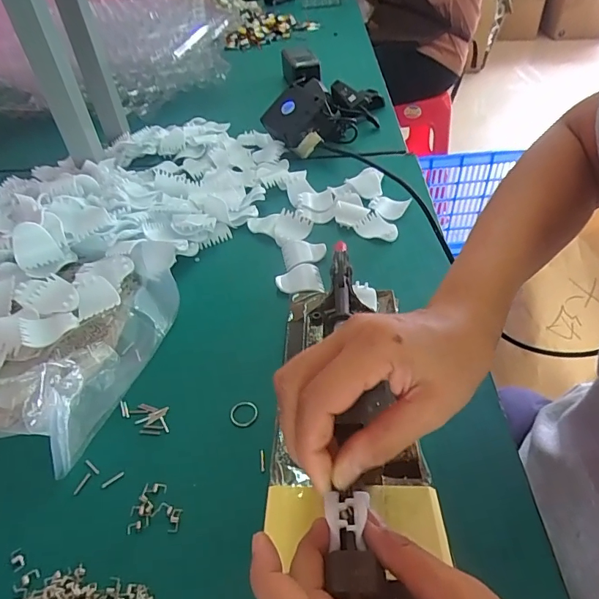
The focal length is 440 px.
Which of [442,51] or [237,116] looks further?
[442,51]

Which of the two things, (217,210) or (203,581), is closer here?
(203,581)

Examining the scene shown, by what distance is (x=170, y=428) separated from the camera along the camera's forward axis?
33.4 centimetres

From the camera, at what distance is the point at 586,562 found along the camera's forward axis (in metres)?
0.26

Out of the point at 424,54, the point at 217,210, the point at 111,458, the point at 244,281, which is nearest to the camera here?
the point at 111,458

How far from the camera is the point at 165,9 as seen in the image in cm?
72.3

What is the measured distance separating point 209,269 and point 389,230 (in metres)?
0.20

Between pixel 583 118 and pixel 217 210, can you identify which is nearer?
pixel 583 118

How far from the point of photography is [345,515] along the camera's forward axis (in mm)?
234

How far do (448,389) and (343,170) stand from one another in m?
0.42

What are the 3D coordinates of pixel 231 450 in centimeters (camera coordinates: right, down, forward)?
(-4.9, 10.9, 31.8)

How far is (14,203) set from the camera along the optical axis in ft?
1.64

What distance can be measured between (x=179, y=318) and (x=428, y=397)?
0.853 feet

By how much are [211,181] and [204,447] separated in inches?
13.38

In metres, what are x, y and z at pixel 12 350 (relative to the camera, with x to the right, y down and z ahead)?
(-0.247, 0.044, 0.380)

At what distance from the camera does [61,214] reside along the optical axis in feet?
1.48

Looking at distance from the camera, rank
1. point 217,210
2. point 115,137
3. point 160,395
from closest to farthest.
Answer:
1. point 160,395
2. point 217,210
3. point 115,137

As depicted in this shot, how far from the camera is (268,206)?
52.6 centimetres

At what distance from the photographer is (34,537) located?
282mm

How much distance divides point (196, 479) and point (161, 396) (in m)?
0.08

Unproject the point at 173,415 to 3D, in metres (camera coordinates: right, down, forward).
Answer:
(-0.098, 0.090, 0.343)

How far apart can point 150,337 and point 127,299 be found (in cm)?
5.8

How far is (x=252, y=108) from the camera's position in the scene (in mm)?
877
